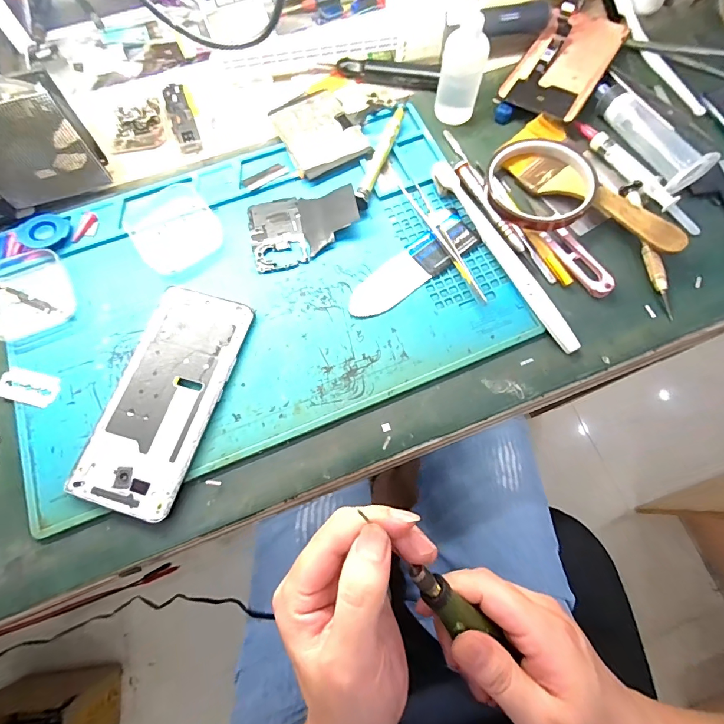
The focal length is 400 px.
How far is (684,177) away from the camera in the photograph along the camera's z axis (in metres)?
0.321

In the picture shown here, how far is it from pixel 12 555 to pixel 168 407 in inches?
5.18

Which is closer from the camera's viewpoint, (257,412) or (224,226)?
(257,412)

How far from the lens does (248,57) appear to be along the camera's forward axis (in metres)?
0.390

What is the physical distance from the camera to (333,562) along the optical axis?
0.652ft

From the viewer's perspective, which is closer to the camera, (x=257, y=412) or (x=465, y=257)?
(x=257, y=412)

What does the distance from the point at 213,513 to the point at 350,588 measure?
0.401ft

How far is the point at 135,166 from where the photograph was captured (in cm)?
35.5

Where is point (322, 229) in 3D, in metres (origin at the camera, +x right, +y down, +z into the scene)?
(-0.032, -0.107, 0.326)

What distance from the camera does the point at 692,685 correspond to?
34.42 inches

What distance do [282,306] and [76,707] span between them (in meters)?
0.886

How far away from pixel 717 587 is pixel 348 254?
114.9 centimetres

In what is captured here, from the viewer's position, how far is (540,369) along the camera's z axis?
292 millimetres

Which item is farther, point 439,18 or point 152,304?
point 439,18

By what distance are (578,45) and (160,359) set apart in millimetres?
468

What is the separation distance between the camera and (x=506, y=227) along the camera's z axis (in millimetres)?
322

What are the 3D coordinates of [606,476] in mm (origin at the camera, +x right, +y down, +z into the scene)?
(606, 284, 996)

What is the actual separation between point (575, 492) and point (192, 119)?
109.5 centimetres

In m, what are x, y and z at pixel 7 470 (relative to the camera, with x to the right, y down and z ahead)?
(-0.239, 0.073, 0.271)

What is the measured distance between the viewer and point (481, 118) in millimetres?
372

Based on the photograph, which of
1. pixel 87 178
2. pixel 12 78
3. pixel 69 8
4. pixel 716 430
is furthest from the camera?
pixel 716 430

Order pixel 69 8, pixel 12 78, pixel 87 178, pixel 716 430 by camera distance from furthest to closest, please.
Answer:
pixel 716 430, pixel 69 8, pixel 87 178, pixel 12 78

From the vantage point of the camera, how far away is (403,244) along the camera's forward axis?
0.326m
